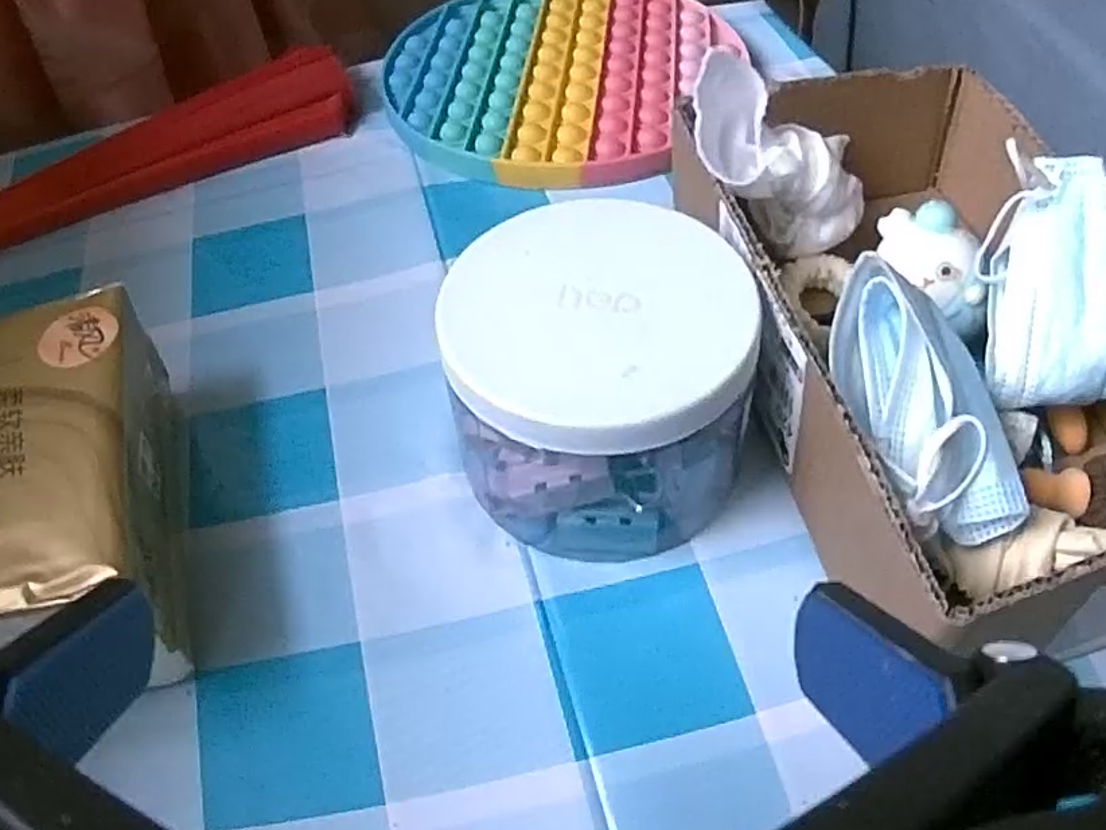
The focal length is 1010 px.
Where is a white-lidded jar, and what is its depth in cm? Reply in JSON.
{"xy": [602, 380], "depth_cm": 26.1}
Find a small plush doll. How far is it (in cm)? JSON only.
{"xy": [938, 252], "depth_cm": 31.2}
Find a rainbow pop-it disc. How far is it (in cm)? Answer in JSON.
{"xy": [555, 77], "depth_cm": 48.6}
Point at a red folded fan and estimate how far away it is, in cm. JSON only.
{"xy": [111, 184], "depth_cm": 46.2}
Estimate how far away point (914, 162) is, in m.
0.393
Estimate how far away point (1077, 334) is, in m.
0.271
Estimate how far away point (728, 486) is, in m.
0.302
